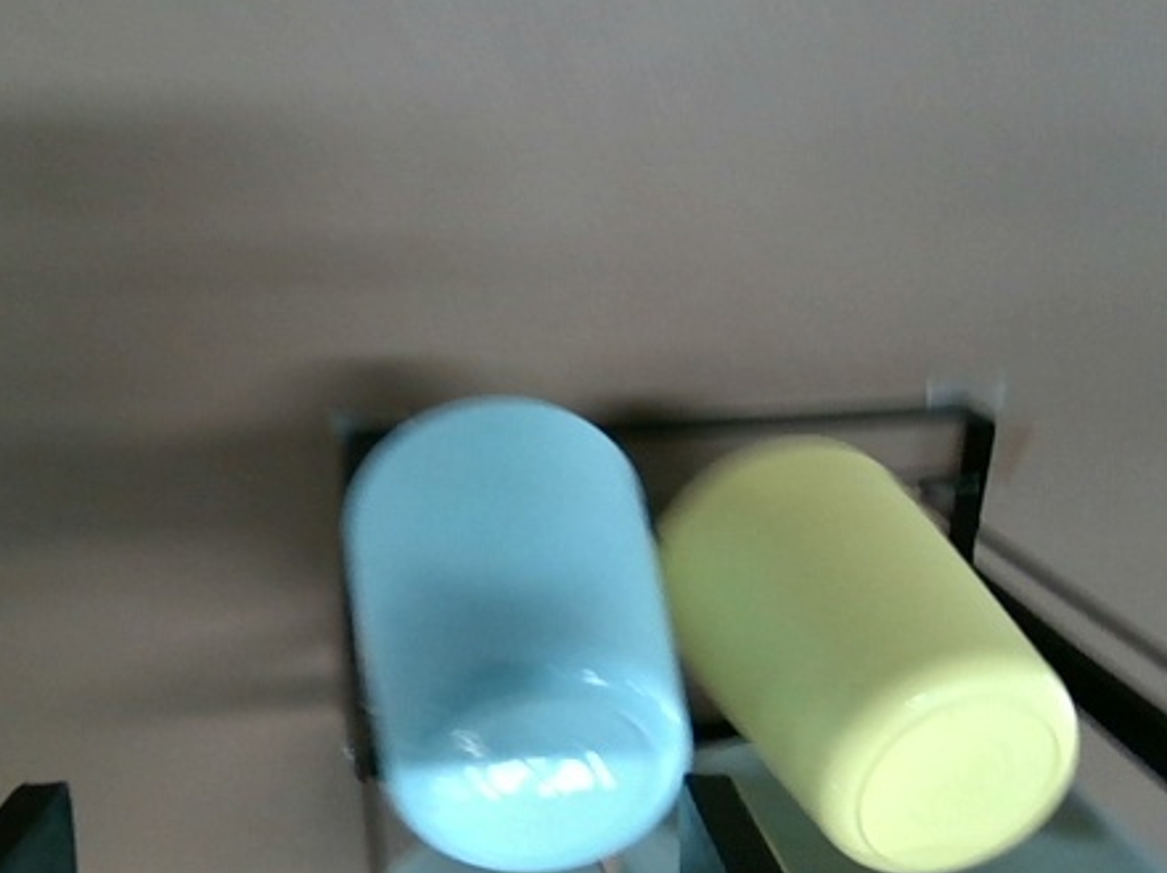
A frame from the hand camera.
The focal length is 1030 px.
Quick one: is the light blue cup at pixel (504, 625) under 20 cm wide?
=> yes
Longest visible extent of the light blue cup at pixel (504, 625)?
=> around 10.7 cm
Is the yellow cup at pixel (861, 654)'s width under 20 cm?
=> yes
From where this photo was taken, how far away is the light blue cup at pixel (504, 625)?
=> Roughly 20.2 cm.
